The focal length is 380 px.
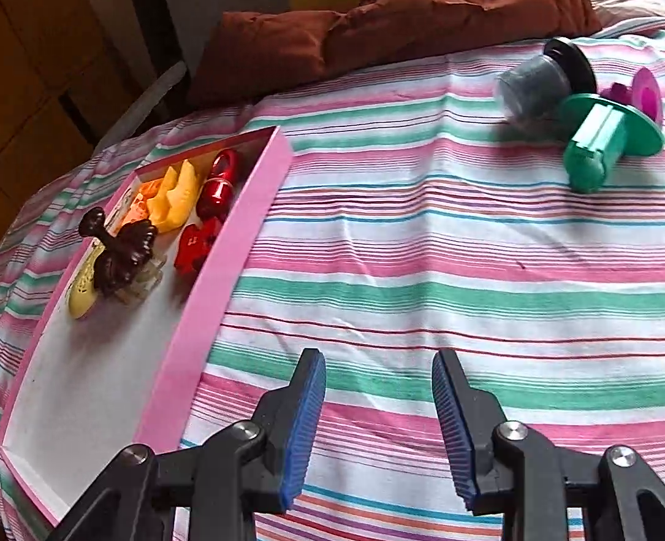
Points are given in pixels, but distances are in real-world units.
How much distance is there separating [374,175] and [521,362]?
0.160 metres

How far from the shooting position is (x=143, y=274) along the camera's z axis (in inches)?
9.57

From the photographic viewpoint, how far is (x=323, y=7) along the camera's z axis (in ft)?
2.494

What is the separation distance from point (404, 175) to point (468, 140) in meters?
0.055

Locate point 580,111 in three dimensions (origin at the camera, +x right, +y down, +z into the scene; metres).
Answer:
(0.160, -0.105, 0.192)

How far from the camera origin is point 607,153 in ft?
0.525

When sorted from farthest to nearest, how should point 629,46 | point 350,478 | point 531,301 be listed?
point 629,46 > point 531,301 > point 350,478

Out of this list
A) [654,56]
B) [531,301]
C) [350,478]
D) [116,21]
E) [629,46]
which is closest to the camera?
[350,478]

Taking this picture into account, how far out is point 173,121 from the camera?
0.489m

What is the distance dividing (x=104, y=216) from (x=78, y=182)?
0.439 metres

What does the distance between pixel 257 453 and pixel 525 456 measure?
5.9 centimetres

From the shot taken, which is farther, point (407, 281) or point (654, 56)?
point (654, 56)

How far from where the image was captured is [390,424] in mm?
146

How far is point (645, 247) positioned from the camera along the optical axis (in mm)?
147

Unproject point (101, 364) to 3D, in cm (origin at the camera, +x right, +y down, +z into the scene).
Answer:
(-16.9, 6.7, 23.0)

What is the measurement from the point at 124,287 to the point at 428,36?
357 millimetres

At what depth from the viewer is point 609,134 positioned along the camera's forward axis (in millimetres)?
160

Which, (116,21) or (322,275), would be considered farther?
(116,21)

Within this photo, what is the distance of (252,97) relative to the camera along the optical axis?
415 mm

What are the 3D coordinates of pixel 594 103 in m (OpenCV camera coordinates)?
(0.163, -0.106, 0.179)

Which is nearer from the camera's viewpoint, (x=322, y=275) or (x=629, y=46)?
(x=322, y=275)

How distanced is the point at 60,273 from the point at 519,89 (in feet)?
1.620

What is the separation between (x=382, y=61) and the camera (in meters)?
0.349
